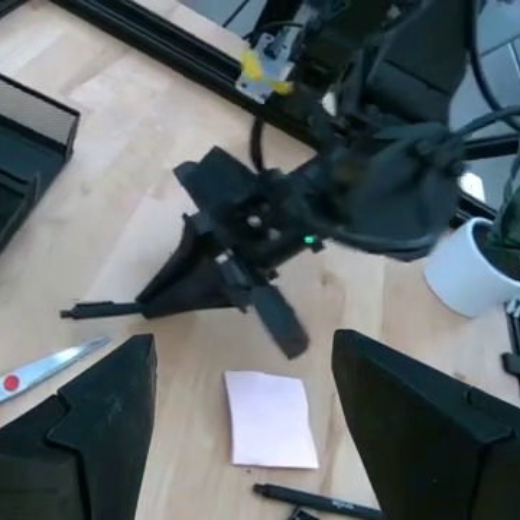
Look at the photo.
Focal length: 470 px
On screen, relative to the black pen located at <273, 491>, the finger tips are higher.
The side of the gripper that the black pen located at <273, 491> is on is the right.
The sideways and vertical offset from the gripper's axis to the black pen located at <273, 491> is 4.5 cm right and 21.9 cm down.
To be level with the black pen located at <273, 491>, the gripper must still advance 16.9 cm.
